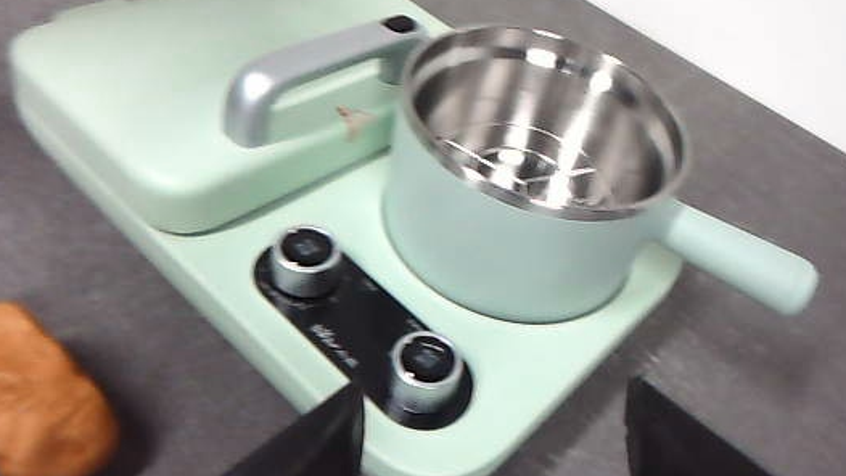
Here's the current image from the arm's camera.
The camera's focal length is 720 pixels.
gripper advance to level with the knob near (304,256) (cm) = 23
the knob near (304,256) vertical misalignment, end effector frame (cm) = 7 down
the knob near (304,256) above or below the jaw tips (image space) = above
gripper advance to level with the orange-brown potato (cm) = 15
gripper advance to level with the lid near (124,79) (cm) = 30
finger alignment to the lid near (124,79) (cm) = 20 to the left, 1 up
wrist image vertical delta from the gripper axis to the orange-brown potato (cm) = 11 down
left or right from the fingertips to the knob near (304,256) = left
